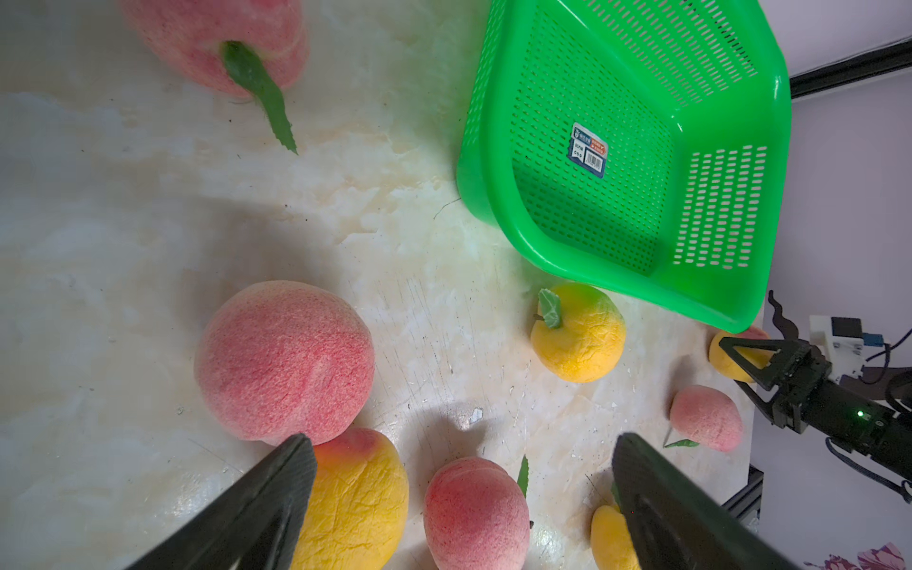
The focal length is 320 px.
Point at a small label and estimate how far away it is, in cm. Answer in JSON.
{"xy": [587, 153], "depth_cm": 30.3}
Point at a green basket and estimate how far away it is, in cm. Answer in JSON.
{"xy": [628, 125], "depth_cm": 33.6}
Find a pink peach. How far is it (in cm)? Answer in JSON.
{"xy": [283, 366], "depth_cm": 12.8}
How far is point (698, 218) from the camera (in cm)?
37.3
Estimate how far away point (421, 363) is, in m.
0.238
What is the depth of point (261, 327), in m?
0.130
